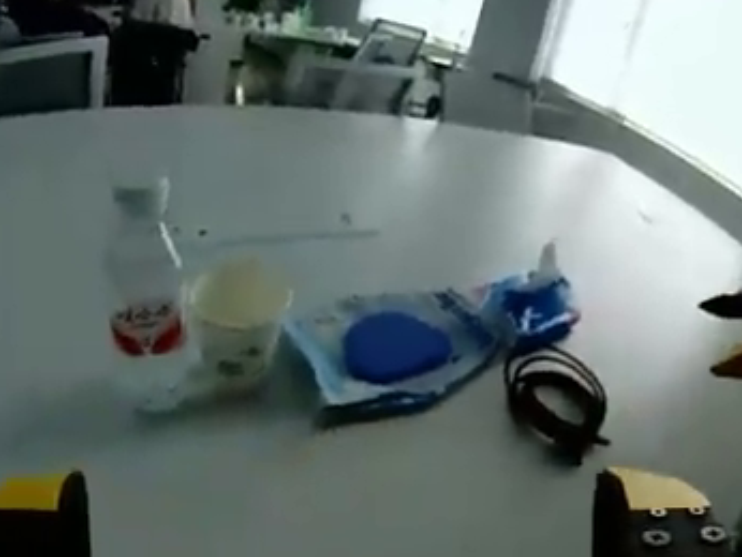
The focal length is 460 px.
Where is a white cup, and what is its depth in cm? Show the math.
Pixel: (239, 298)
Endpoints: (210, 386), (252, 260)
Size in pixels = √((252 − 210)² + (386 − 260)²) = 133 px
Real size ≈ 10.6 cm
Depth = focal length × real size / size in pixels = 460 × 10.6 / 133 = 36.7 cm
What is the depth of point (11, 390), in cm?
28.5
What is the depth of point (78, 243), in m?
0.461
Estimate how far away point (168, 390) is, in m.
0.315
